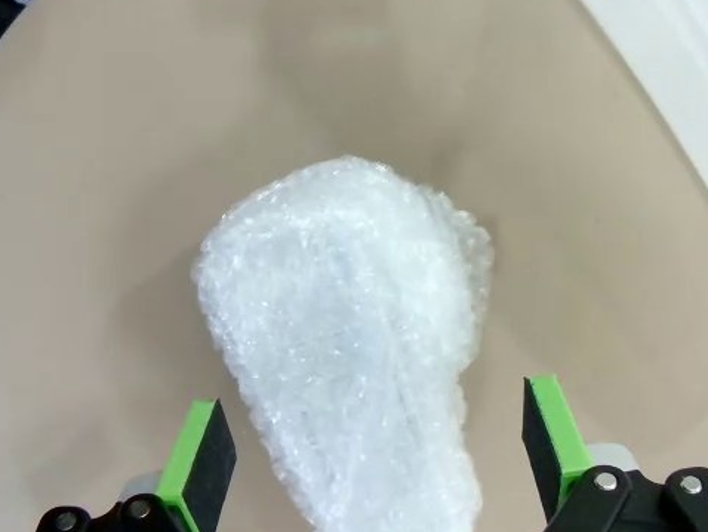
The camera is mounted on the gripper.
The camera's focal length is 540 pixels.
What's farther from the viewpoint: the point at x=42, y=153 or the point at x=332, y=452?
point at x=42, y=153

Give me the depth of the point at x=430, y=100. Report lengths in millimetres. Leave out the unit.
217

What's the spatial distance between the point at x=453, y=426 and the point at x=332, y=452? Report lengths in millimetres. Leave out the unit.
40

Need depth of the point at x=594, y=40 from the camera. Report lengths in millimetres. Leave out the unit.
218

How far into the scene is the point at x=453, y=426, counting from the camera? Report lengths in millimetres. Leave out the unit.
167

Say the depth of the point at x=425, y=79. Report lengths in millimetres. Leave out the unit.
215

The point at x=594, y=40 to the point at x=425, y=79, how far? Report lengths in millimetres. Leave out the unit.
86

